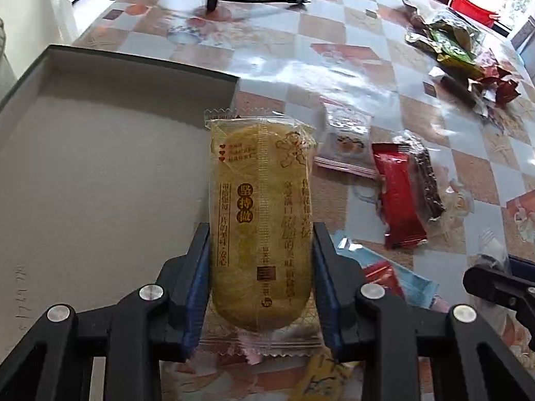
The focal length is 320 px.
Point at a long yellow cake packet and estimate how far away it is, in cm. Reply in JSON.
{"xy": [261, 214], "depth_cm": 10.8}
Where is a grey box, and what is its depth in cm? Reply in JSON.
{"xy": [73, 173], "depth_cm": 22.3}
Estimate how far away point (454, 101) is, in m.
0.36
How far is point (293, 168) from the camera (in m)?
0.11
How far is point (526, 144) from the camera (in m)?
0.35
